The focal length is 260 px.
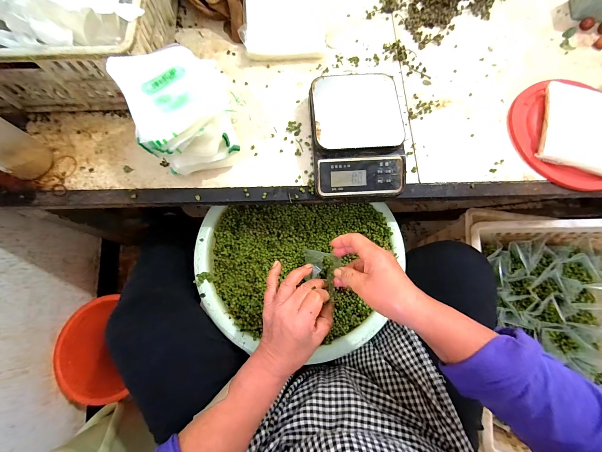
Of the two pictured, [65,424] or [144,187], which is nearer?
[144,187]

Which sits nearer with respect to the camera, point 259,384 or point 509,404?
point 509,404

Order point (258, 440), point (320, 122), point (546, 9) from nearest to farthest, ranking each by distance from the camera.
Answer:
point (258, 440) < point (320, 122) < point (546, 9)

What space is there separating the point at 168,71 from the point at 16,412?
2.472ft

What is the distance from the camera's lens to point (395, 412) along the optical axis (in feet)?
1.223

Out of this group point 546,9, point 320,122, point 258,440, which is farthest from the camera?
point 546,9

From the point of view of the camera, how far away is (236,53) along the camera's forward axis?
526 mm

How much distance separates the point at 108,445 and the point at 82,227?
0.477 metres

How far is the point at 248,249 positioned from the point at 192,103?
0.262 meters

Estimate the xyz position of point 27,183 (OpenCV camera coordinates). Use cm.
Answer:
(-45.7, -7.1, 43.0)

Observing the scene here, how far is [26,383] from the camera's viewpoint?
0.560m

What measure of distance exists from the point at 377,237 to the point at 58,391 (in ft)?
2.753

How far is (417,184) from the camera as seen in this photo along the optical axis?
1.493ft

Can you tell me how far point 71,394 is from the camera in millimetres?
645

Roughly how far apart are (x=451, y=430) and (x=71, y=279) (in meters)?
0.897

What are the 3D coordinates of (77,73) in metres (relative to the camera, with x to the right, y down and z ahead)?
(-0.354, -0.241, 0.408)

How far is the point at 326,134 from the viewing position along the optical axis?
1.384 feet

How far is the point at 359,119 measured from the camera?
1.426ft

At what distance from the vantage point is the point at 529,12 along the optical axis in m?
0.574

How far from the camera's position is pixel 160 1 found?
0.477 meters

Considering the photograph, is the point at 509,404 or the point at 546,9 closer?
the point at 509,404

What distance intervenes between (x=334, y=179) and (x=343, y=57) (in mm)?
284

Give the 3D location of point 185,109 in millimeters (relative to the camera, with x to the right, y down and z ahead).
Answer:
(-157, -158, 349)
